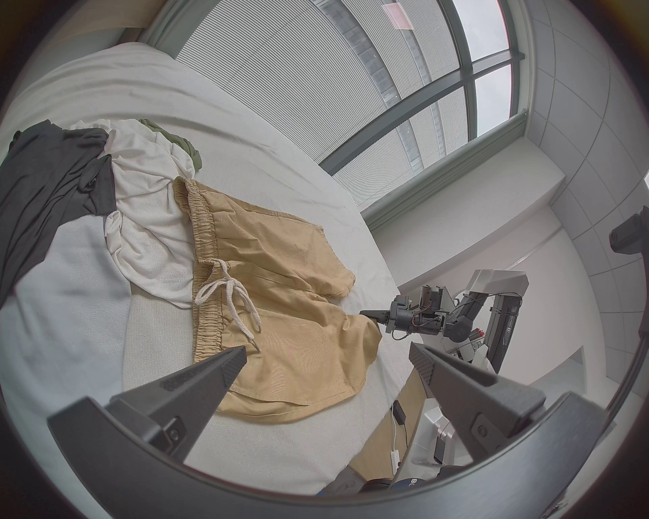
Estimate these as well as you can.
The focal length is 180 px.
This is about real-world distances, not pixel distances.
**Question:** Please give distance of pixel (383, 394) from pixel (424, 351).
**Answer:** 464 mm

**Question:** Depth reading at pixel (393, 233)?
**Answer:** 2132 mm

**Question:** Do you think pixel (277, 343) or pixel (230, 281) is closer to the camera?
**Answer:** Pixel (230, 281)

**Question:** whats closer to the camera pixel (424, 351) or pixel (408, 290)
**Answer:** Pixel (424, 351)

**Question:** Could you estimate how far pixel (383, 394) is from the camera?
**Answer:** 394 mm

